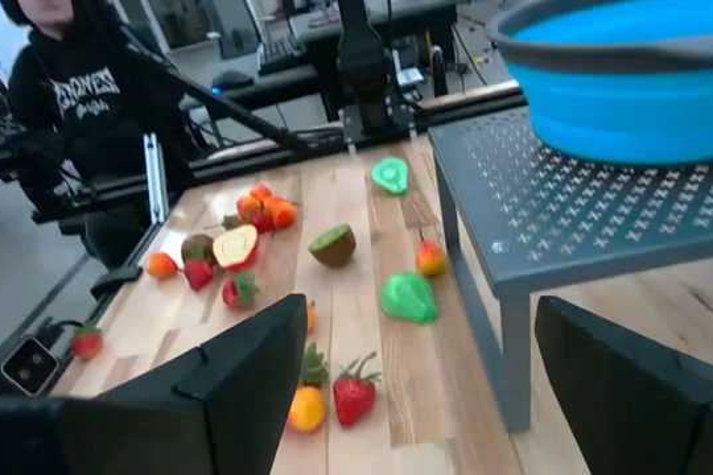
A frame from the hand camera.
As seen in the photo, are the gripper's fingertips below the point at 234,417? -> No.
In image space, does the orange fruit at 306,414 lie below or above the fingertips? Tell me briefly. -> The orange fruit at 306,414 appears below the fingertips in the photo.
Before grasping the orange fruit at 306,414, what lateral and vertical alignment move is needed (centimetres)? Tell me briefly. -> I'd say 6.5 cm left and 16.5 cm down.
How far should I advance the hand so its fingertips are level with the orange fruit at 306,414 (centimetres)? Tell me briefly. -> 14.4 cm forward.
